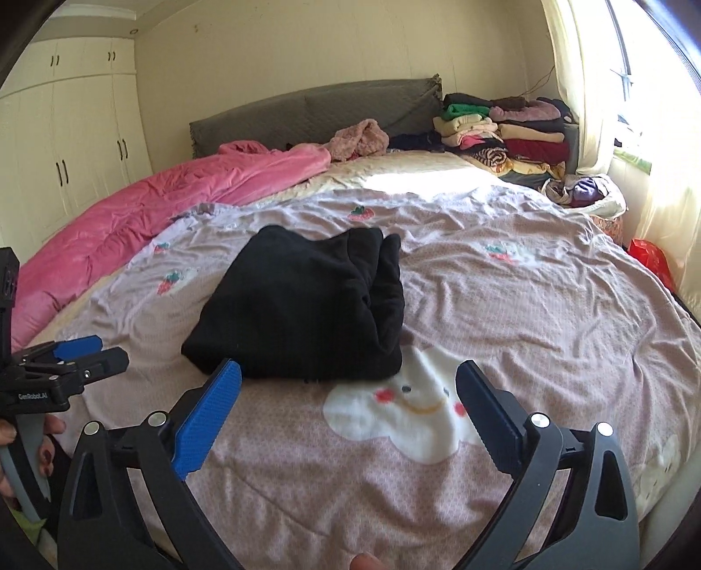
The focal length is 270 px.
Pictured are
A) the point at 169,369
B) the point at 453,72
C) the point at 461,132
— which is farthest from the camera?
the point at 453,72

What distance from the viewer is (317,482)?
0.504 ft

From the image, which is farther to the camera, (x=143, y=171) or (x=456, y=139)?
(x=143, y=171)

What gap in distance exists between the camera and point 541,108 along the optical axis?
1.173 metres

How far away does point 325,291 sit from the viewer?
0.804 feet

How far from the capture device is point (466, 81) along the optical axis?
5.583 ft

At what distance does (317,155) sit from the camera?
1.187 m

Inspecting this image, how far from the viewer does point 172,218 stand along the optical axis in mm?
807

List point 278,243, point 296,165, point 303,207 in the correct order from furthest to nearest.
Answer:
point 296,165, point 303,207, point 278,243

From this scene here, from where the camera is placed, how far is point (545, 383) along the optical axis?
7.09 inches

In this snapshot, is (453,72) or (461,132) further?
(453,72)

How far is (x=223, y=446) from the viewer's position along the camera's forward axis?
0.177 metres

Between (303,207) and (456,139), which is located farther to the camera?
(456,139)

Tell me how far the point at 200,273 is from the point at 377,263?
0.314 metres

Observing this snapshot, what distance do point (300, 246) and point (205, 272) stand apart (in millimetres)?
210

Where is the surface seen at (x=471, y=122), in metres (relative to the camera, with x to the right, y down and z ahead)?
(0.768, -1.036, 1.366)

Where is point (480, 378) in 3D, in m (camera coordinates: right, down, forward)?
(0.048, 0.034, 0.088)

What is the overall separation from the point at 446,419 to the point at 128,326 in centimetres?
45.1

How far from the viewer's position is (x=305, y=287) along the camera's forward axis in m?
0.249

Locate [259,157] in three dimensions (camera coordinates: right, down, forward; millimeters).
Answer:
(-410, -577, 1074)

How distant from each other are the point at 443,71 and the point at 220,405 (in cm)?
263.3

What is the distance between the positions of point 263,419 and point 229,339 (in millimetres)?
75

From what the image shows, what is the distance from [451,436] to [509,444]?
127 mm
